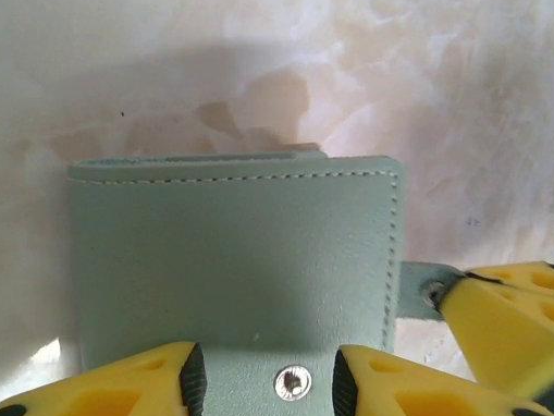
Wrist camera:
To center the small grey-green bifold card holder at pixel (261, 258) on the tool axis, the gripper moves 0.1 in to the left and 0.8 in up.
